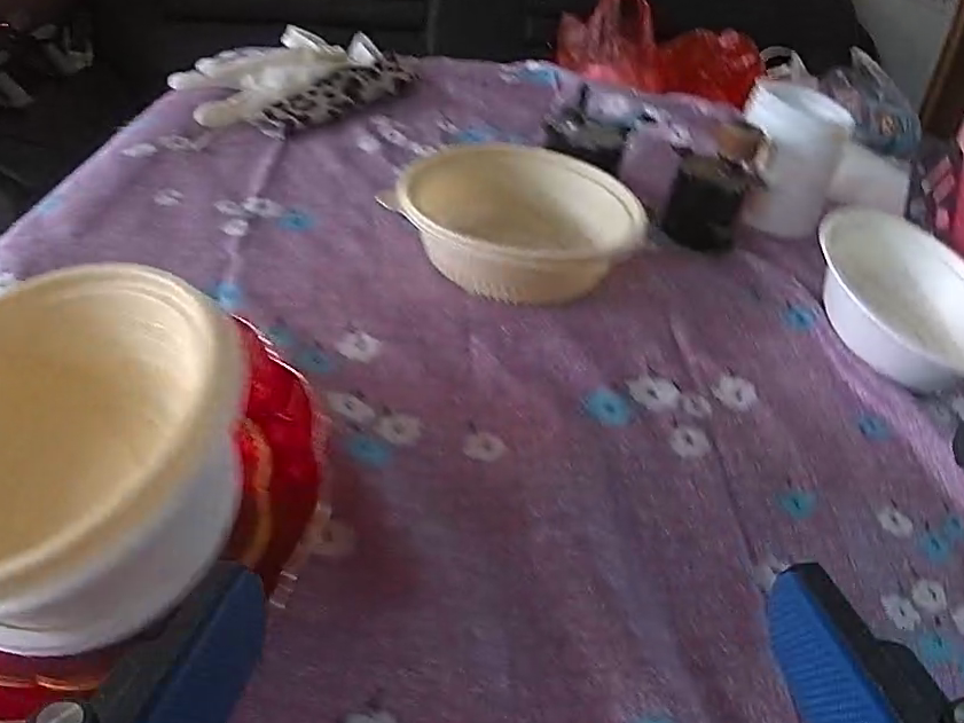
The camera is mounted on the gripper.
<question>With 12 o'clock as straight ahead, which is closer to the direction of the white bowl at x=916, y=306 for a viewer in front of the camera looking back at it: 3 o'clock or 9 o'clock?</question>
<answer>9 o'clock</answer>
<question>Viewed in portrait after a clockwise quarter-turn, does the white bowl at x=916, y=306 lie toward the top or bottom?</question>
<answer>bottom</answer>
